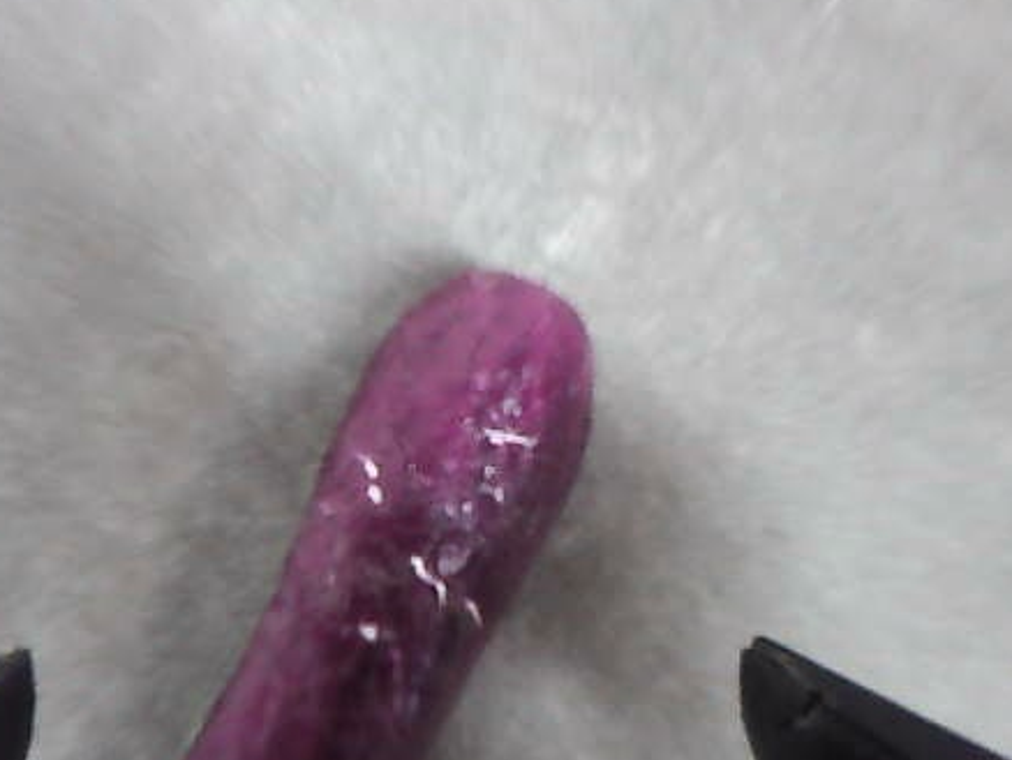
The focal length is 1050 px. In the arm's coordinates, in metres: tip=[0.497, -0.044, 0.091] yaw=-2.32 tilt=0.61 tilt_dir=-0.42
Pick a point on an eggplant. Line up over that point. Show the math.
Eggplant: at (410, 629)
Where the gripper would land: (450, 680)
Error right in the image: about -0.005 m
Error up in the image: about 0.007 m
Image right, in the arm's axes = (cos(yaw), sin(yaw)) = (cos(-2.32), sin(-2.32)) = (-0.681, -0.732)
Image up, in the arm's axes = (-sin(yaw), cos(yaw)) = (0.732, -0.681)
Move = error right * image right + error up * image up = -0.005 * (-0.681, -0.732) + 0.007 * (0.732, -0.681) = (0.009, -0.001) m
New position = tip + move = (0.497, -0.044) + (0.009, -0.001) = (0.506, -0.045) m
Distance to move = sqrt(0.009^2 + (-0.001)^2) = 0.009 m
Already lined up (within 0.02 m)? 0.009 < 0.02, so yes
